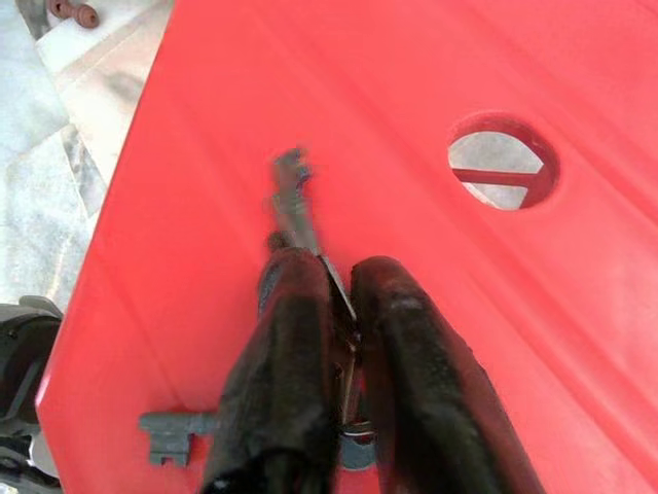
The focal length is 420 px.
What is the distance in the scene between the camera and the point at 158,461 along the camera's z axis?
0.11m

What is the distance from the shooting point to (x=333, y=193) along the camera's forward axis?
12.5 centimetres

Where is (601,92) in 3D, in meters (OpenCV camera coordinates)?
(0.081, -0.044, 0.121)

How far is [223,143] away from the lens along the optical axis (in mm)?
138

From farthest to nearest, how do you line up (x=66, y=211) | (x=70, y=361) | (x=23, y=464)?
(x=66, y=211), (x=23, y=464), (x=70, y=361)

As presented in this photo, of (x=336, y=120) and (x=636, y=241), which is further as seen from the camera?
(x=336, y=120)

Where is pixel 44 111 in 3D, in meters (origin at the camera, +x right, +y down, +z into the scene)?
(-0.522, -0.240, 0.770)

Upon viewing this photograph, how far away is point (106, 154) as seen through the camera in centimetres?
71.6

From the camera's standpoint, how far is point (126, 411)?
0.12 meters

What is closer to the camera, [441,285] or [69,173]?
[441,285]

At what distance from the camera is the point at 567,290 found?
0.11 meters

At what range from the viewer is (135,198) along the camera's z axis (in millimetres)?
136

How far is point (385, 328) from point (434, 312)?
0.043ft

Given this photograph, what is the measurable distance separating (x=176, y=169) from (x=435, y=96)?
0.285ft

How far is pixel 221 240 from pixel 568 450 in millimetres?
105

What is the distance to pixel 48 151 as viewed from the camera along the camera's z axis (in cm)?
74.3

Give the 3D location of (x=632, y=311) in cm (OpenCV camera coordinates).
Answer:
(7.6, 1.7, 10.2)

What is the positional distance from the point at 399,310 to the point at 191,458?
78 millimetres

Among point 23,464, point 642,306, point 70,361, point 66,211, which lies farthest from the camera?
point 66,211

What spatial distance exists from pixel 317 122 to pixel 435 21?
0.05 metres

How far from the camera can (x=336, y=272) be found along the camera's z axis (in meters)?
0.11

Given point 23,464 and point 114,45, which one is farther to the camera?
point 114,45
